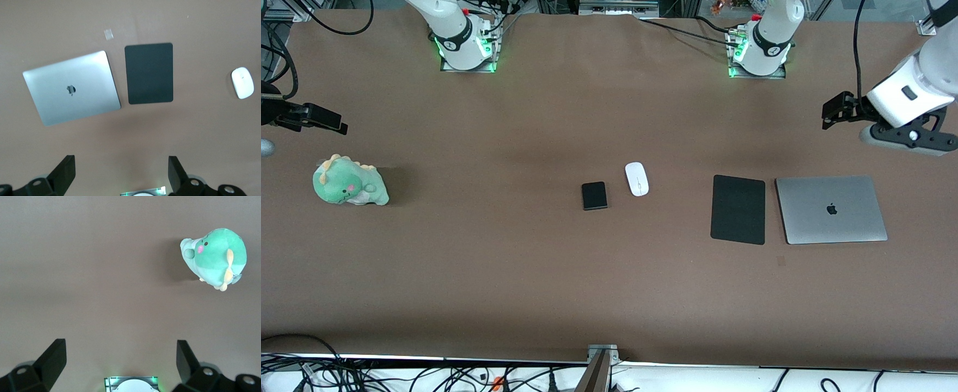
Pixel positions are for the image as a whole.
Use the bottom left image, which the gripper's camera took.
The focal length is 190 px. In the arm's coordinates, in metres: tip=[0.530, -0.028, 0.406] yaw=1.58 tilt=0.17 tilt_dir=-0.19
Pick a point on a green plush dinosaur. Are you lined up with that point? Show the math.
Green plush dinosaur: at (216, 258)
Spot straight below the gripper: (135, 257)
Error right in the picture ≈ 0.171 m
Error up in the picture ≈ 0.029 m
Picture right, in the arm's axes = (cos(yaw), sin(yaw)) = (cos(1.58), sin(1.58)) = (-0.009, 1.000)
Picture up, in the arm's axes = (-sin(yaw), cos(yaw)) = (-1.000, -0.009)
Move = error right × picture right + error up × picture up = 0.171 × (-0.009, 1.000) + 0.029 × (-1.000, -0.009) = (-0.031, 0.171) m
Goal = tip + move = (0.530, -0.028) + (-0.031, 0.171) = (0.499, 0.143) m
Length of the move = √((-0.031)² + 0.171²) = 0.174 m
Lined up (within 0.02 m)? 0.174 ≥ 0.02, so no
